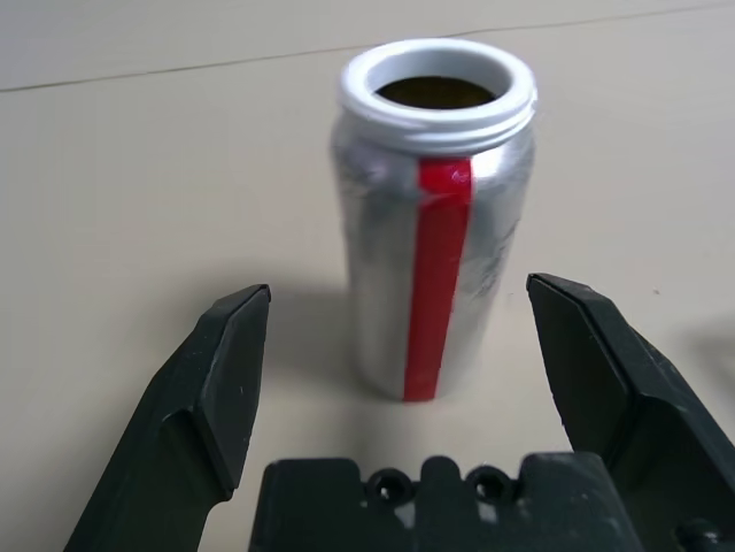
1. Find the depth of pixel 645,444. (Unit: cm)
7.8
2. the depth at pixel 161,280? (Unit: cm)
22.1
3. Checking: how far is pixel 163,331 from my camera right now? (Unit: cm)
20.1
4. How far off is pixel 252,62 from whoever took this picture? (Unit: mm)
393
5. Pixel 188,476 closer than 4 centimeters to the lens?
No.
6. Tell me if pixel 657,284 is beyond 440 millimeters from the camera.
No.
